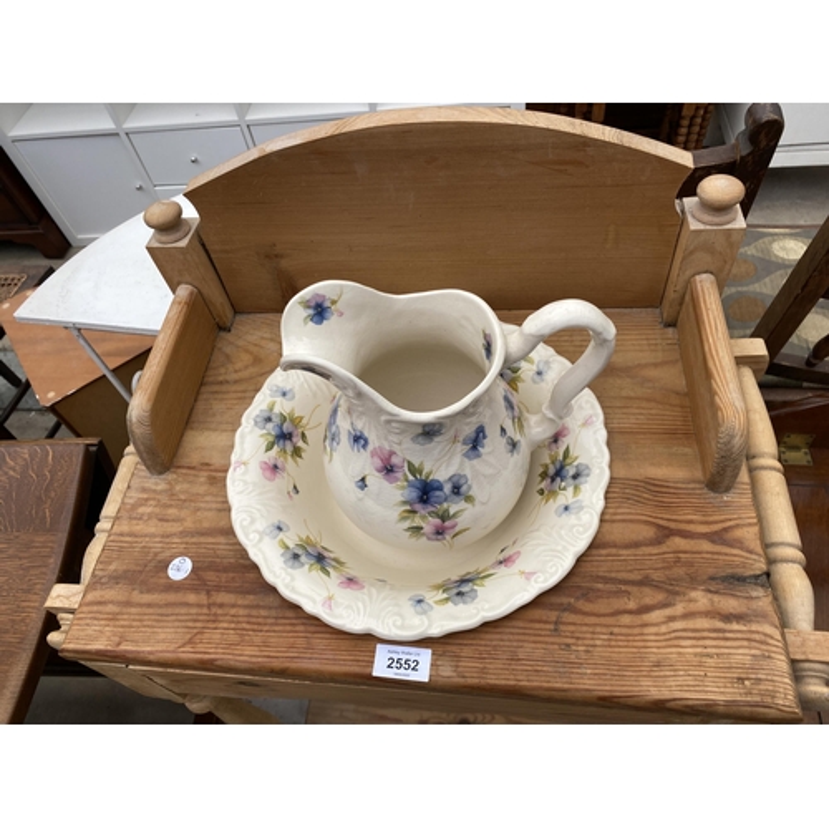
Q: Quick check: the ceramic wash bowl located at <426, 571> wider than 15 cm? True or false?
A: true
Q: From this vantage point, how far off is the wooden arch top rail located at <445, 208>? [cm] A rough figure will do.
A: roughly 97 cm
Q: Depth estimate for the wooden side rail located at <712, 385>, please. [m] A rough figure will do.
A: roughly 0.89 m
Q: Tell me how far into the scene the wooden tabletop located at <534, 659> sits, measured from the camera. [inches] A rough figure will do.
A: roughly 33 in
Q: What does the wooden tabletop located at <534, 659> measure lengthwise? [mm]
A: roughly 610 mm
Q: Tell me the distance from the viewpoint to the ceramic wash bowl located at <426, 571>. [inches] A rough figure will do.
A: roughly 36 in
